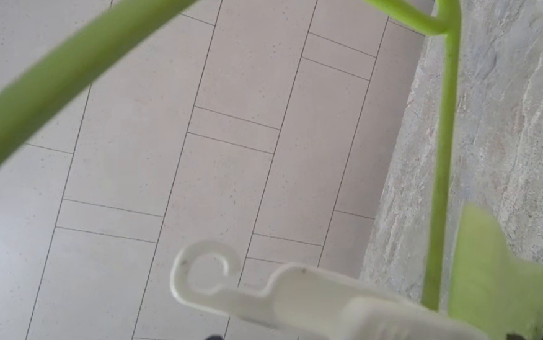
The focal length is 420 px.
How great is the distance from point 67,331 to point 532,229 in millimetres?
639

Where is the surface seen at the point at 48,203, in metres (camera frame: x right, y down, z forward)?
(-0.290, 0.036, 0.650)

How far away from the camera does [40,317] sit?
0.686 metres

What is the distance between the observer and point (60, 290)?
68.1cm

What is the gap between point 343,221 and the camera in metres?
0.720

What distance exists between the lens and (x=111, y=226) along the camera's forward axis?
2.195 ft

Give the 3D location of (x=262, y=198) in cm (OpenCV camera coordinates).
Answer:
(-0.7, 3.9, 69.0)

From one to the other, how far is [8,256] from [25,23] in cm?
29.0

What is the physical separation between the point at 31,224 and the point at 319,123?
414 millimetres

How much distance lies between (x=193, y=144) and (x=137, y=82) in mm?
111

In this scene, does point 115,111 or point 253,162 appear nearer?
point 115,111

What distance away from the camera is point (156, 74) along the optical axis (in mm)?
623

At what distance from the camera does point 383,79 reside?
669mm

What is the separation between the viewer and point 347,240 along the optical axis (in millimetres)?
729

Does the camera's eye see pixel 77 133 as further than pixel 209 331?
No

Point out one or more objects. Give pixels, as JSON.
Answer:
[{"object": "lime-green hanger", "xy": [39, 82]}, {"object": "white clothespin", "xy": [380, 326]}]

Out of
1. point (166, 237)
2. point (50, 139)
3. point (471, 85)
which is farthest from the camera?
point (166, 237)

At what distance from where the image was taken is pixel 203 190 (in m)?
0.674
